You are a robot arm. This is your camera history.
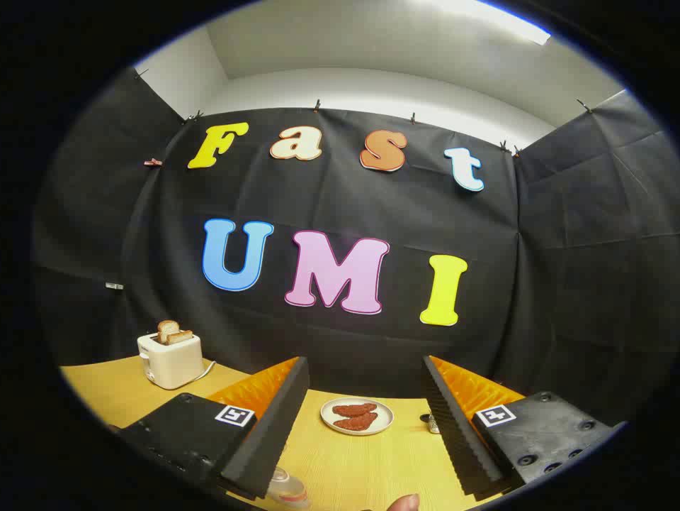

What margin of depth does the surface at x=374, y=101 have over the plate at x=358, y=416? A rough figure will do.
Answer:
515 millimeters.
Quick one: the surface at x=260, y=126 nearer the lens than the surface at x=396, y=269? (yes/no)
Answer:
No.
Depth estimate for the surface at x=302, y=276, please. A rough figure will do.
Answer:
801 millimeters.
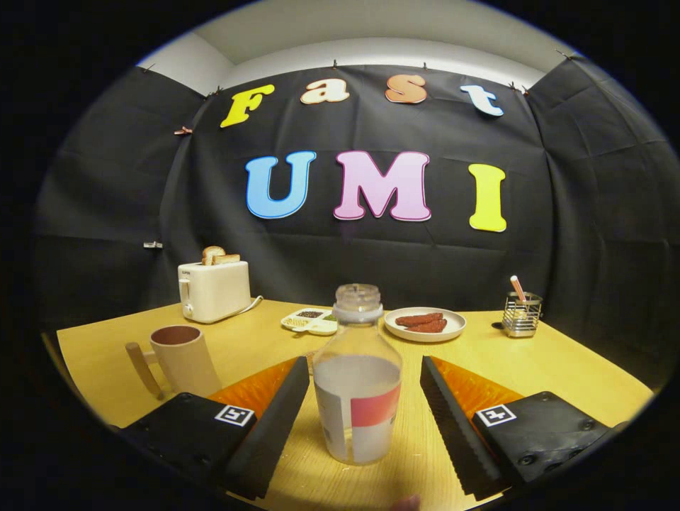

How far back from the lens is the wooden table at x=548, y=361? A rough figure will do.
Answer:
240 millimeters.
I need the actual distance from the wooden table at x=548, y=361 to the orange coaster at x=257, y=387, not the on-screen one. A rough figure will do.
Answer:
455 millimeters.
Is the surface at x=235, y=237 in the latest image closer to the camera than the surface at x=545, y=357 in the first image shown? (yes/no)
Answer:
No.
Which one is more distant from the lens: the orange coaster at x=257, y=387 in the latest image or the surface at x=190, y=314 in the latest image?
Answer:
The surface at x=190, y=314 in the latest image.
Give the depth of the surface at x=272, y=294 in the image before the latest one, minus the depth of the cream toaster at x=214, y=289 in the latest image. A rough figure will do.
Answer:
266 millimeters.
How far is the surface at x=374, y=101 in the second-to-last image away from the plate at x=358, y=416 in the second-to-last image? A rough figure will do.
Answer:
1517 millimeters.
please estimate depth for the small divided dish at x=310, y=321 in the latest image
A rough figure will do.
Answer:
479 millimeters.
